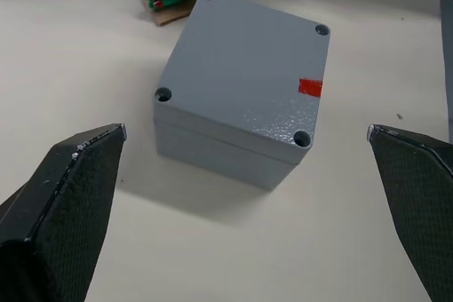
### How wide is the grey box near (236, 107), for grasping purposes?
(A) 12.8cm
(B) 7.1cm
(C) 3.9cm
B

